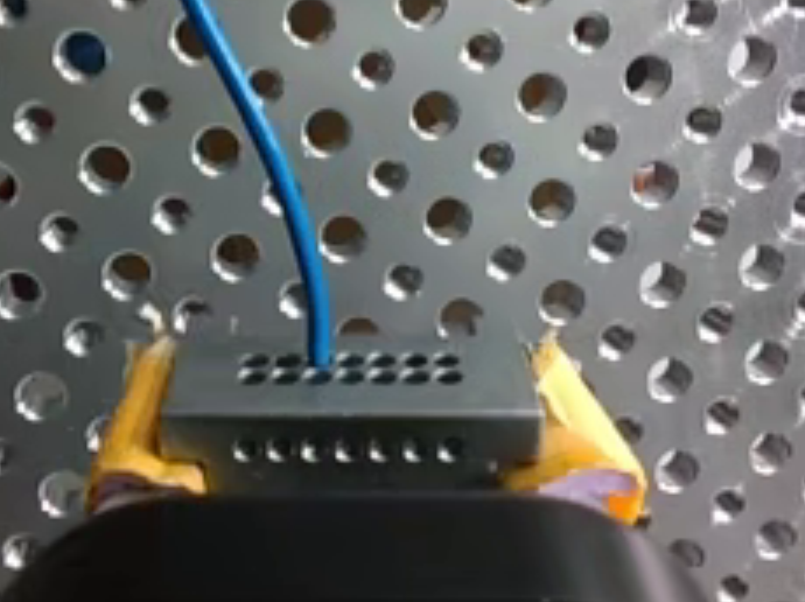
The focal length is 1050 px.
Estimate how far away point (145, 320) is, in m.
0.20
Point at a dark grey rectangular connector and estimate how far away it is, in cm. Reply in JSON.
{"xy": [418, 418], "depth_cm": 11.9}
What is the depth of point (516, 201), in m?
0.20
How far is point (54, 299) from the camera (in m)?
0.19
